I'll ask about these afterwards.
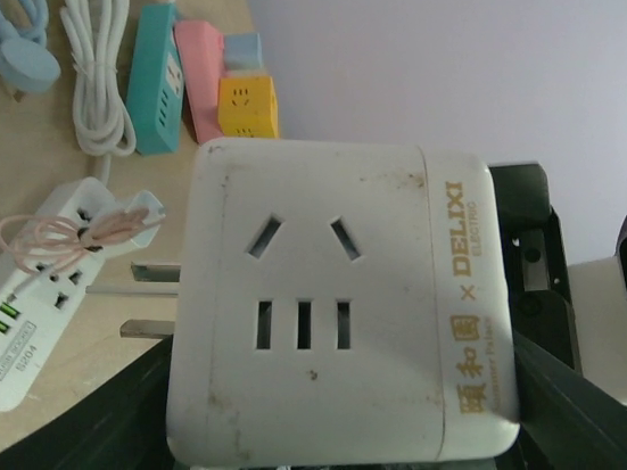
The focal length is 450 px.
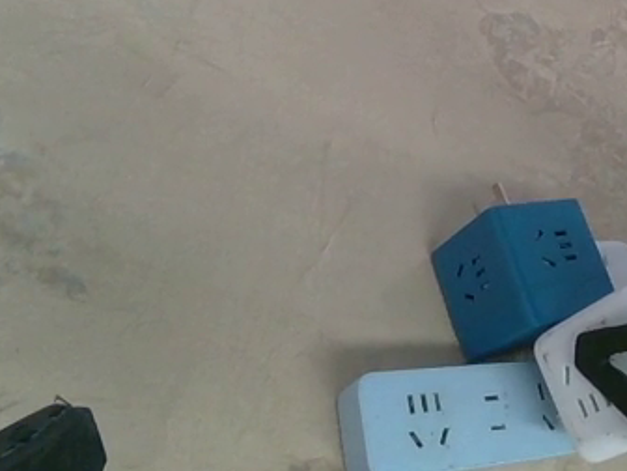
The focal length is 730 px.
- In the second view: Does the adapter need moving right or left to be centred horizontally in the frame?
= left
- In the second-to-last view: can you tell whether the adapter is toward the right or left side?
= left
